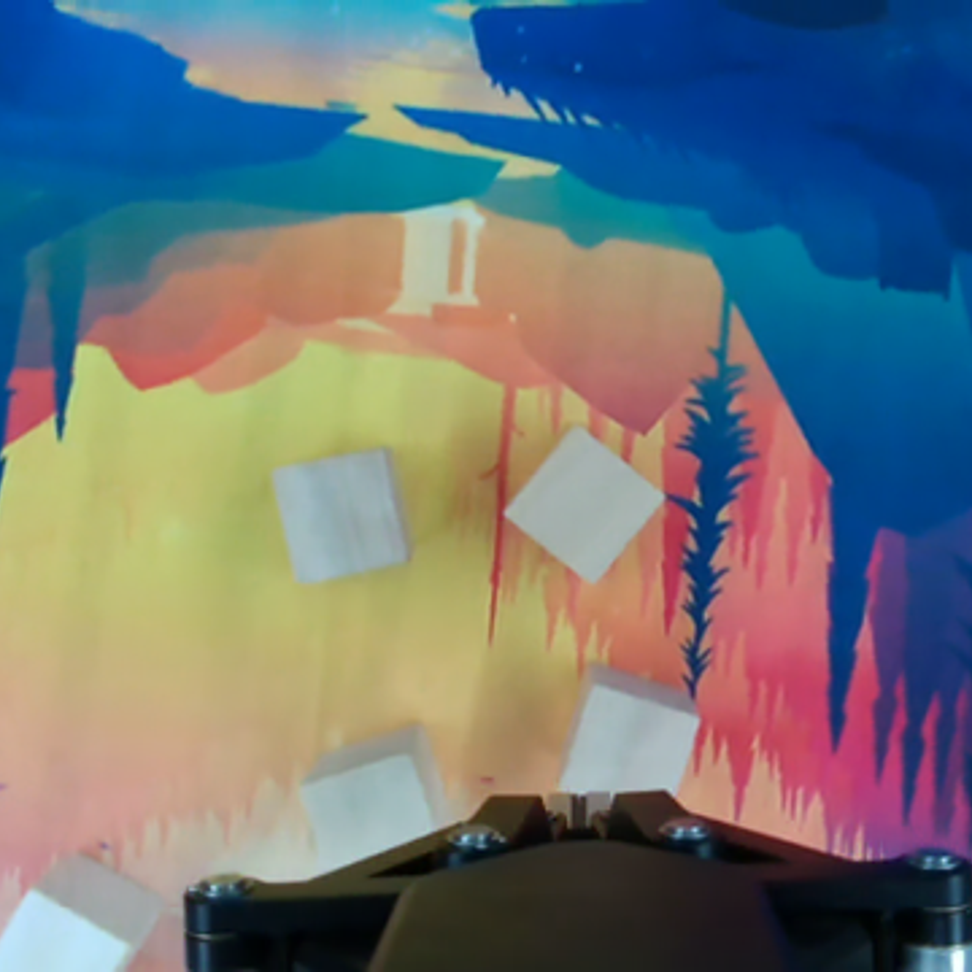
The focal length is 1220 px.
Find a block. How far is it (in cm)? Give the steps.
Pixel: (587, 503)
Endpoints: (538, 468), (631, 542)
Size in pixels = sqrt((631 - 538)**2 + (542 - 468)**2) = 119 px
Physical size ~ 3.1 cm
Distance from the camera = focal length * physical size / size in pixels = 1220 * 3.1 / 119 = 31.8 cm
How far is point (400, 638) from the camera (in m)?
0.34
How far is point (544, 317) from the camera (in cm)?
33.7
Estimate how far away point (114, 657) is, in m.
0.34
